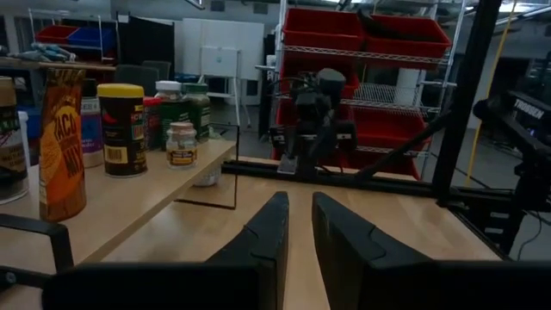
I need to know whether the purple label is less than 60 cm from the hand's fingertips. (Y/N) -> Y
